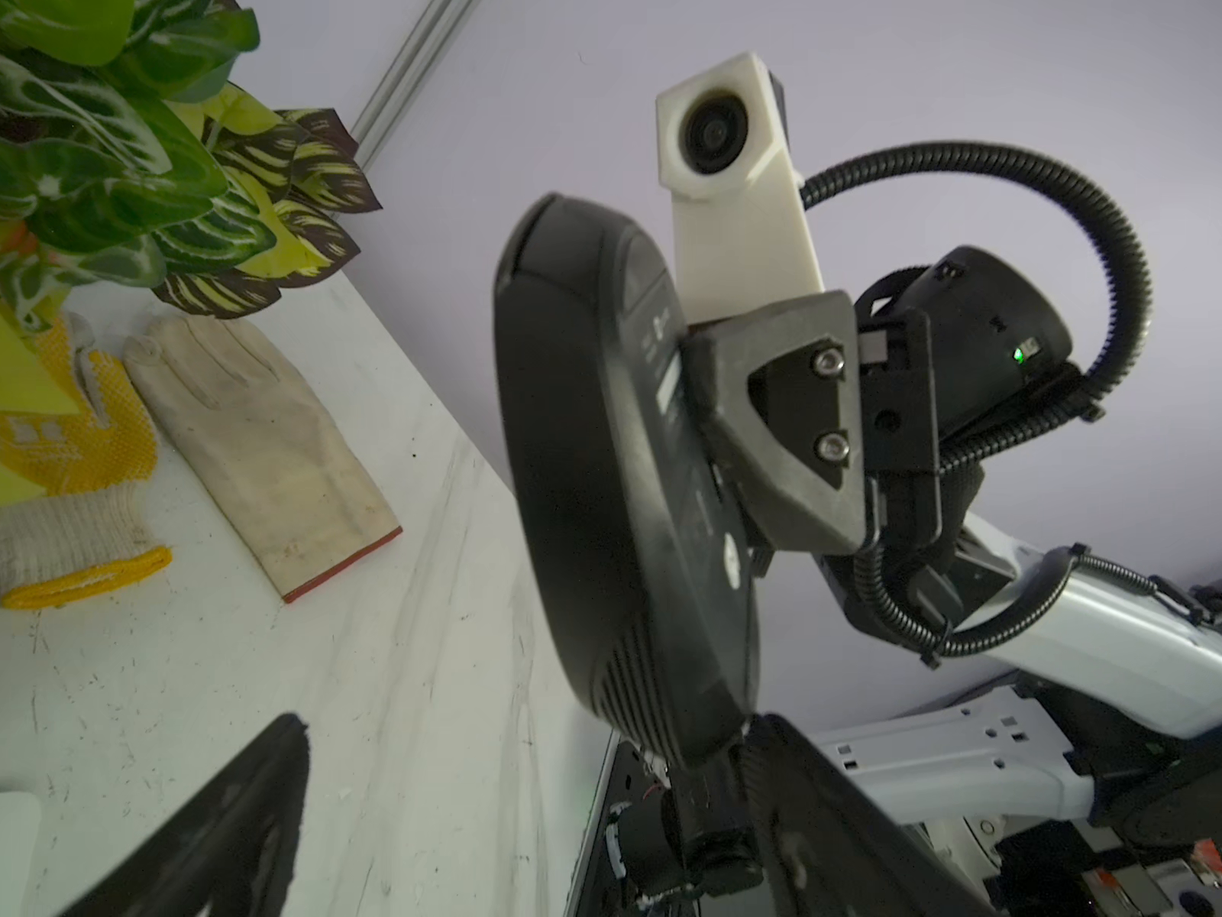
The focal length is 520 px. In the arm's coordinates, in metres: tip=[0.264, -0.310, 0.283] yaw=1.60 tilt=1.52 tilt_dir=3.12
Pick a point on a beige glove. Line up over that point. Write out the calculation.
Beige glove: at (246, 422)
Spot straight below the gripper: (537, 743)
Error right in the picture ~ -0.102 m
Error up in the picture ~ 0.310 m
Picture right, in the arm's axes = (cos(yaw), sin(yaw)) = (cos(1.60), sin(1.60)) = (-0.029, 1.000)
Picture up, in the arm's axes = (-sin(yaw), cos(yaw)) = (-1.000, -0.029)
Move = error right * picture right + error up * picture up = -0.102 * (-0.029, 1.000) + 0.310 * (-1.000, -0.029) = (-0.307, -0.111) m
New position = tip + move = (0.264, -0.310) + (-0.307, -0.111) = (-0.043, -0.421) m
Distance to move = sqrt((-0.307)**2 + (-0.111)**2) = 0.326 m
Lined up before the move (within 0.02 m)? 0.326 >= 0.02, so no
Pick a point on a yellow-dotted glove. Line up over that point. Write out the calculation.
Yellow-dotted glove: at (72, 542)
Spot straight below the gripper: (537, 743)
Error right in the picture ~ -0.123 m
Error up in the picture ~ 0.165 m
Picture right, in the arm's axes = (cos(yaw), sin(yaw)) = (cos(1.60), sin(1.60)) = (-0.029, 1.000)
Picture up, in the arm's axes = (-sin(yaw), cos(yaw)) = (-1.000, -0.029)
Move = error right * picture right + error up * picture up = -0.123 * (-0.029, 1.000) + 0.165 * (-1.000, -0.029) = (-0.161, -0.128) m
New position = tip + move = (0.264, -0.310) + (-0.161, -0.128) = (0.103, -0.438) m
Distance to move = sqrt((-0.161)**2 + (-0.128)**2) = 0.206 m
Lined up before the move (within 0.02 m)? 0.206 >= 0.02, so no
